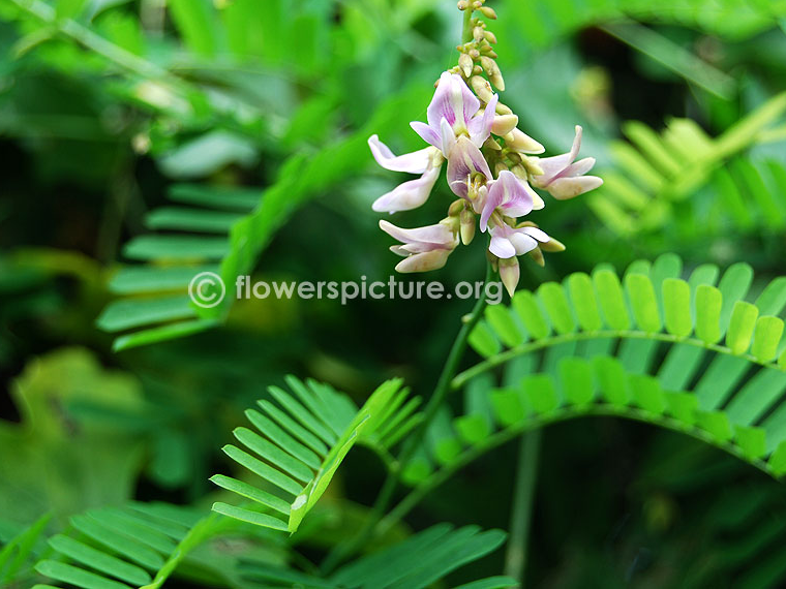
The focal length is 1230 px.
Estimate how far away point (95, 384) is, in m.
0.389
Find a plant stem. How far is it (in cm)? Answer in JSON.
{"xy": [417, 433], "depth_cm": 26.6}
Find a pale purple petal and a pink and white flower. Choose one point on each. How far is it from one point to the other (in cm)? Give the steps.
Pale purple petal: pixel (420, 236), depth ~ 23.0 cm
Pink and white flower: pixel (455, 115), depth ~ 22.6 cm
Offset across the image ~ 2.3 cm
Depth offset = 23.0 - 22.6 = 0.4 cm
Straight-line distance = sqrt(offset across the image**2 + depth offset**2) = sqrt(2.3**2 + 0.4**2) = 2.3 cm
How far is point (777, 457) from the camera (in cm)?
26.6
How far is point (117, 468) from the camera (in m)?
0.360
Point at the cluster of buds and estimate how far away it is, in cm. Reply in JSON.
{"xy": [478, 161], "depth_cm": 22.6}
